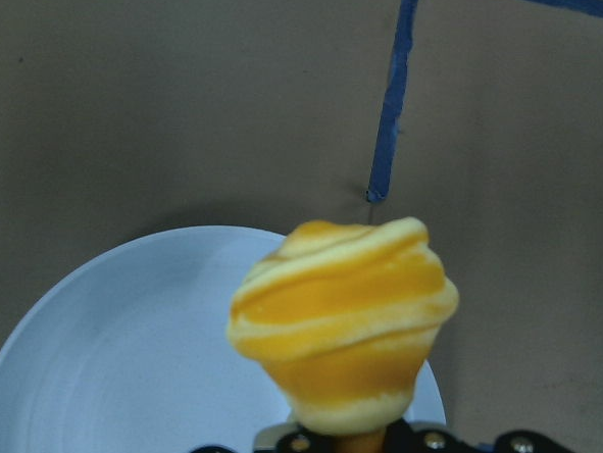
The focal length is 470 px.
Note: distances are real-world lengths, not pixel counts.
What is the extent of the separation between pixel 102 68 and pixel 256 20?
80 millimetres

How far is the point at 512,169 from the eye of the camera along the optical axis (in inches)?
9.64

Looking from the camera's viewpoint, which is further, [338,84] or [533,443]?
[338,84]

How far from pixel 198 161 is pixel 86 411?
128mm

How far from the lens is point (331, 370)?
4.75 inches

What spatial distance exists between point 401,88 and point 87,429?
0.736ft

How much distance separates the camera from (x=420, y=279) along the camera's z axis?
12.9 centimetres

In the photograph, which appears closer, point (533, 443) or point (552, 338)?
point (533, 443)

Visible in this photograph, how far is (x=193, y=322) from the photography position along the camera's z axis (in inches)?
8.84

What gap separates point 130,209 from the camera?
230 mm

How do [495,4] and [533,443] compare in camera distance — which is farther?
[495,4]

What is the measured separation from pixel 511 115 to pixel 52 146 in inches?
9.08

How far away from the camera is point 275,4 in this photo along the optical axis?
0.242m

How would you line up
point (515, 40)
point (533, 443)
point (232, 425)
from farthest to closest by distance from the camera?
point (515, 40) > point (232, 425) > point (533, 443)

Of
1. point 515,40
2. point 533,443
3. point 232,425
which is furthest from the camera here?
point 515,40

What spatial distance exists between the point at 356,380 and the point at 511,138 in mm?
179

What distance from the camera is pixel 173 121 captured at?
9.24 inches

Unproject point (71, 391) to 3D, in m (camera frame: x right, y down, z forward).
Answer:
(-0.106, 0.076, 0.218)

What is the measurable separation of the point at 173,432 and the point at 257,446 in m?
0.121

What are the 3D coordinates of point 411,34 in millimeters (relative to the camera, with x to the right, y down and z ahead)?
(57, -100, 246)

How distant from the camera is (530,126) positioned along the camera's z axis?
0.247 m

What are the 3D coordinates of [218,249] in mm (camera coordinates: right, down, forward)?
(-37, 10, 214)

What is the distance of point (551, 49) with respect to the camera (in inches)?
9.88
